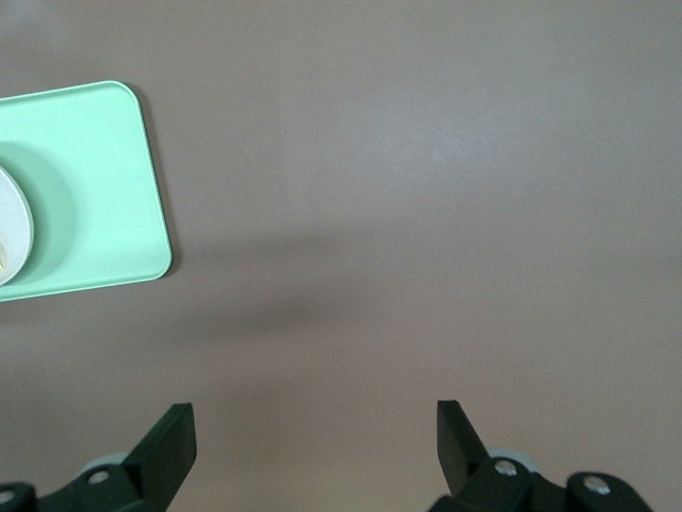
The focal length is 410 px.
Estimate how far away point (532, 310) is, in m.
0.568
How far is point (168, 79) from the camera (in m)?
0.534
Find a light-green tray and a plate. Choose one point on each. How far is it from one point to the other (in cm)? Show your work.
Light-green tray: at (75, 148), depth ≈ 55.1 cm
Plate: at (15, 212), depth ≈ 56.6 cm
Offset across the image ≈ 12.6 cm
Depth offset = 56.6 - 55.1 = 1.5 cm
Distance = √(offset across the image² + depth offset²) = √(12.6² + 1.5²) = 12.7 cm
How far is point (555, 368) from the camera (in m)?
0.582
